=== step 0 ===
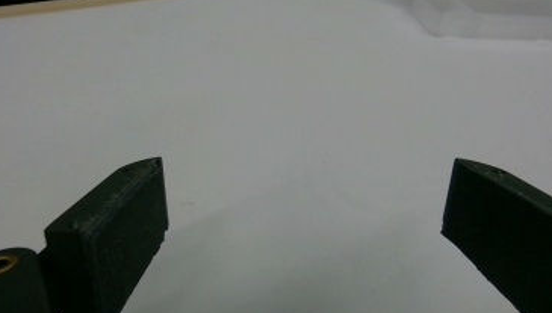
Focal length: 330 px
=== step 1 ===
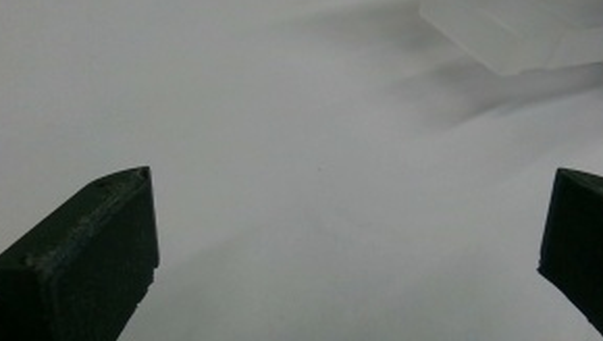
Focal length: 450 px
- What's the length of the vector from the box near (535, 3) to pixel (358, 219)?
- 18.9 centimetres.
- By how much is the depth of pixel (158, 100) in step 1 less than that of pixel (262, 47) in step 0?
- 6.8 centimetres.
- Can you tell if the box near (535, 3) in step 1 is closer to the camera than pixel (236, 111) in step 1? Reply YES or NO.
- NO.
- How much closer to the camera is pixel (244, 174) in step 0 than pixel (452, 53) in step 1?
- 8.9 centimetres.
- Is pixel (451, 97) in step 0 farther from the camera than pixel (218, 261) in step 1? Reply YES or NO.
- YES.
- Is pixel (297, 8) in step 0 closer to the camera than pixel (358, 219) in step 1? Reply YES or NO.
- NO.
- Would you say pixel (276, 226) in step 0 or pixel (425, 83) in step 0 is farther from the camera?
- Pixel (425, 83) in step 0.
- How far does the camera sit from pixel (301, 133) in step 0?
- 21.0 centimetres.
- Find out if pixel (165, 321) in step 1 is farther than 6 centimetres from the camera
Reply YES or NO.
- YES.
